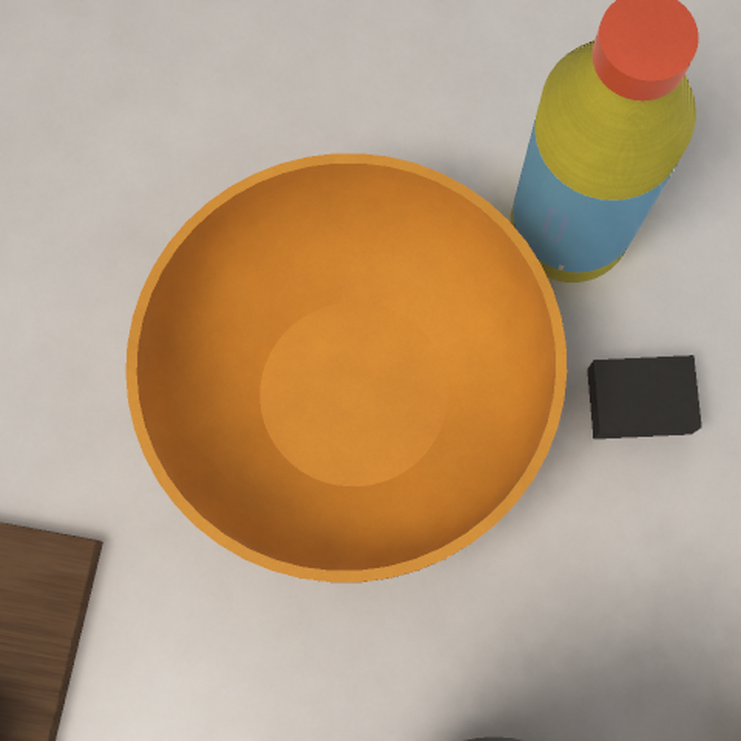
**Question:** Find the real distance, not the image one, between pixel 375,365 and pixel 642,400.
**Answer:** 112 mm

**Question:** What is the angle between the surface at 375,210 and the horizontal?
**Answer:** 63°

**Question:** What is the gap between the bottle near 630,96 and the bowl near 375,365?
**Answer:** 15 mm

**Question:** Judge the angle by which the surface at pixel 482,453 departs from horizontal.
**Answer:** 45°

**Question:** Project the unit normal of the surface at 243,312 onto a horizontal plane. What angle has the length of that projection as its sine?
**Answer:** 43°

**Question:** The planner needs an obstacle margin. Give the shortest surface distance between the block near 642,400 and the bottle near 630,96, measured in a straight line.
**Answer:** 39 mm

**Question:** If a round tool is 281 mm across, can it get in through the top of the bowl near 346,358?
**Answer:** no

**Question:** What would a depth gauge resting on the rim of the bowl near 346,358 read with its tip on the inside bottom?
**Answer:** 62 mm

